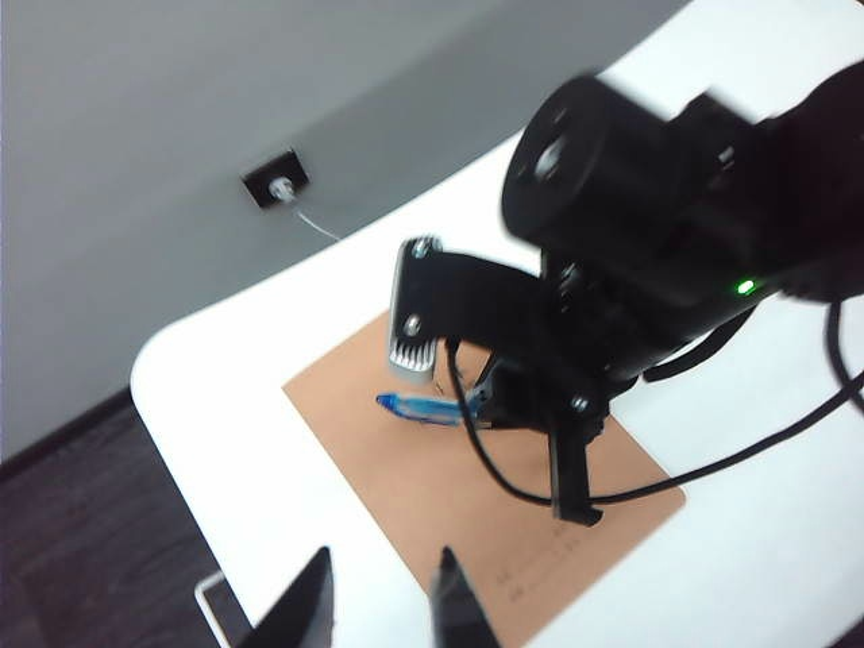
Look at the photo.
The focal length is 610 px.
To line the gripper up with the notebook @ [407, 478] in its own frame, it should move 2.0 cm left and 23.3 cm down.
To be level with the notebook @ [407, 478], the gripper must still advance 27.0 cm.
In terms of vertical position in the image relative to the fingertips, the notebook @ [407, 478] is further up.
